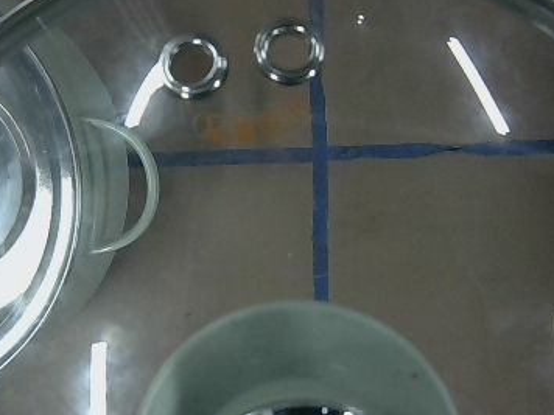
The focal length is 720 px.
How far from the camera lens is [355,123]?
48.5 cm

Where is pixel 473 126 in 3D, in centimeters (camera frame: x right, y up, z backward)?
(13.1, 5.4, -48.6)

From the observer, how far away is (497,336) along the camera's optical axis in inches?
19.86

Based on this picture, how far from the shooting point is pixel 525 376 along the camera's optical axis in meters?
0.51

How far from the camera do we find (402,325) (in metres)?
0.50

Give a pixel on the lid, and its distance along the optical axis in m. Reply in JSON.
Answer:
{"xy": [363, 233], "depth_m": 0.494}

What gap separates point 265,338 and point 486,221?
14.55 inches

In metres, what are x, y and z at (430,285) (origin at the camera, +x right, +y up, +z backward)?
(0.105, -0.054, -0.500)

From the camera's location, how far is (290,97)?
0.48 meters

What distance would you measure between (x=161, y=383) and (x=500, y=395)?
15.99 inches

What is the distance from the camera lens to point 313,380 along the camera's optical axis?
5.90 inches

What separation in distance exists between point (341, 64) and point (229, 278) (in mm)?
163

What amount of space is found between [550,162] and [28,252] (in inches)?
13.46

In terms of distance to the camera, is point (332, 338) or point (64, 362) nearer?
point (332, 338)

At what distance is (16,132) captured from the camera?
41.5 centimetres

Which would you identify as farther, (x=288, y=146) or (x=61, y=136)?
(x=288, y=146)

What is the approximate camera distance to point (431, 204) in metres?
0.49

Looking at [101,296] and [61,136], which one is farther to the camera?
[101,296]
